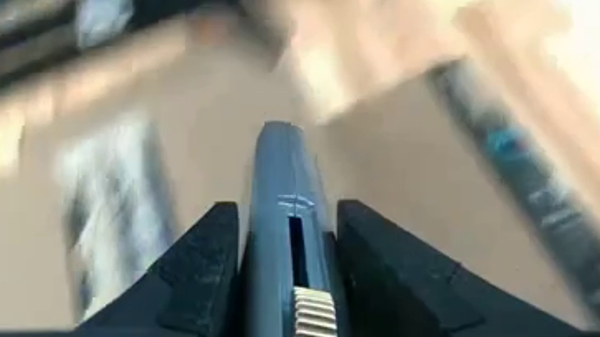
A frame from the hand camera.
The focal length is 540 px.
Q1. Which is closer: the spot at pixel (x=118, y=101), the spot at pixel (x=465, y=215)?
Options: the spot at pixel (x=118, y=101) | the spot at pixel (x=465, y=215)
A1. the spot at pixel (x=465, y=215)

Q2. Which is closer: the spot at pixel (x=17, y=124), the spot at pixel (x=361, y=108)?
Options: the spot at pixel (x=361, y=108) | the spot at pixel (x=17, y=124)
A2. the spot at pixel (x=361, y=108)

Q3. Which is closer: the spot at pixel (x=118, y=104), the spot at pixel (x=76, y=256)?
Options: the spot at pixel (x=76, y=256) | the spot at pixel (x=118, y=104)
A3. the spot at pixel (x=76, y=256)

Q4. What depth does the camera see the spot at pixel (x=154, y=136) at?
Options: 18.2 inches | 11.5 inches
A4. 18.2 inches

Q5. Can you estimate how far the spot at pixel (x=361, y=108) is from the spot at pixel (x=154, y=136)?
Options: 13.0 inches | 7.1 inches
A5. 7.1 inches

